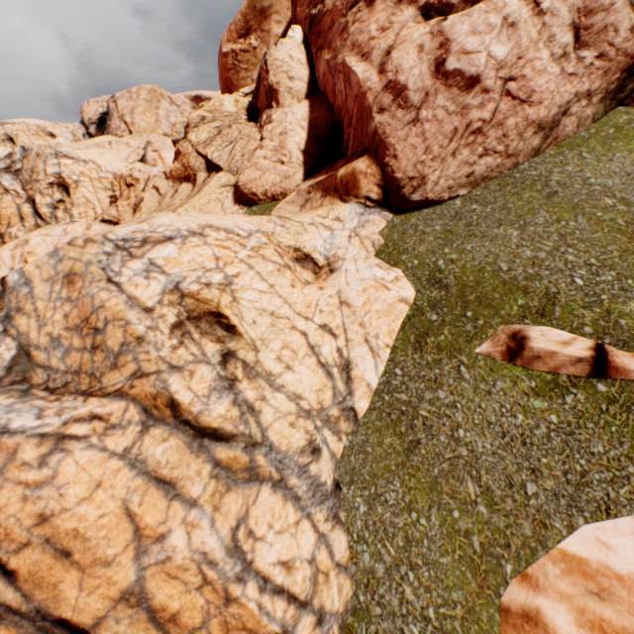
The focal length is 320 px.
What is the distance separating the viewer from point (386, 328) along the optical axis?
159 inches

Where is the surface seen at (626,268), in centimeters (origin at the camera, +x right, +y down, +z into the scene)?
(317, -49, 324)

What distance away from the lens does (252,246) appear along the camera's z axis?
12.4 ft

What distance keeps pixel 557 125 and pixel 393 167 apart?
7.54ft

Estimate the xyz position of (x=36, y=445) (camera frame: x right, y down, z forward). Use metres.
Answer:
(-2.13, 0.97, 2.40)

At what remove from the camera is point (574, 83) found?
4484 mm

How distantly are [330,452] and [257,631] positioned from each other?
1499 mm

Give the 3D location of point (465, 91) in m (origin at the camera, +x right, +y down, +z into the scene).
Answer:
(2.19, -3.33, 4.68)

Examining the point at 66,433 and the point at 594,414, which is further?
the point at 594,414

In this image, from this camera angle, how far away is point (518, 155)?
15.1 feet

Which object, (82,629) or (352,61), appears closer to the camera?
(82,629)

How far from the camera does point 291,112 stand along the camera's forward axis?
6.97 meters

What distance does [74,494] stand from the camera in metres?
2.41

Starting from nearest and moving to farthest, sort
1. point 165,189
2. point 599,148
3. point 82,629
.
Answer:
point 82,629 → point 599,148 → point 165,189

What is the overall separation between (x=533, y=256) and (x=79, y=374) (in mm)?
4902

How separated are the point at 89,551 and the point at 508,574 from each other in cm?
326

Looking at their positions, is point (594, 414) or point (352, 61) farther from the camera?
point (352, 61)

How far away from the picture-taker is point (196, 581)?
245cm

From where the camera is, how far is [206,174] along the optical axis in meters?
8.18

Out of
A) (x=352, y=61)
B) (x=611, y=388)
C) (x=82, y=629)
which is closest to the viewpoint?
(x=82, y=629)

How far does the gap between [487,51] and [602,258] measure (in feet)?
11.2

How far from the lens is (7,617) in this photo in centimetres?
239

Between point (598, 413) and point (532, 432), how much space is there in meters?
0.55
